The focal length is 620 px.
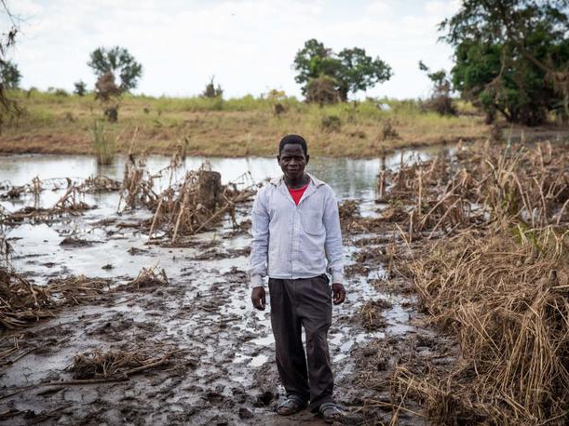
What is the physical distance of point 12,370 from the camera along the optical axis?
159 inches

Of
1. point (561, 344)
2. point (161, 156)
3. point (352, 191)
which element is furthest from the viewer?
point (161, 156)

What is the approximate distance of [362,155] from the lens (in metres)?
21.1

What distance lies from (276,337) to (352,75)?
48784mm

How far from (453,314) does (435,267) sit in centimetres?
128

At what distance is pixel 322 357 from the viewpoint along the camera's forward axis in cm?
329

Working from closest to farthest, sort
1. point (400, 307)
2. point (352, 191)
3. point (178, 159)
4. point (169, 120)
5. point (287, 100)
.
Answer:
point (400, 307), point (178, 159), point (352, 191), point (169, 120), point (287, 100)

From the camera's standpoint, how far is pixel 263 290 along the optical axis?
3.45 m

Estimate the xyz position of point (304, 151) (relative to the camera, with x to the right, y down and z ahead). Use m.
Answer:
(0.11, -0.34, 3.39)

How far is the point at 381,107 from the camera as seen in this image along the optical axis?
33.1 metres

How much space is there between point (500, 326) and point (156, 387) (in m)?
2.12

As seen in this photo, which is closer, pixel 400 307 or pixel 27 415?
pixel 27 415

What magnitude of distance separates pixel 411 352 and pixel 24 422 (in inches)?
94.2

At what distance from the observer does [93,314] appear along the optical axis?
519 cm

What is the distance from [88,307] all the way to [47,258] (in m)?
2.27

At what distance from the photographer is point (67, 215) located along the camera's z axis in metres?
10.5

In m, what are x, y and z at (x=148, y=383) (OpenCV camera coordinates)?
(-0.82, 1.04, 3.80)

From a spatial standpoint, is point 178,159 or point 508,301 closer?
point 508,301

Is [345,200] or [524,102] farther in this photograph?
[524,102]

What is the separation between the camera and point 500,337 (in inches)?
150

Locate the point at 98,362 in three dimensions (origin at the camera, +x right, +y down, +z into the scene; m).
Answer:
(-1.16, 0.93, 3.92)

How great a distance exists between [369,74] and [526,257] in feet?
157

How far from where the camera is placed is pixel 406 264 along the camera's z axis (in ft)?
20.7
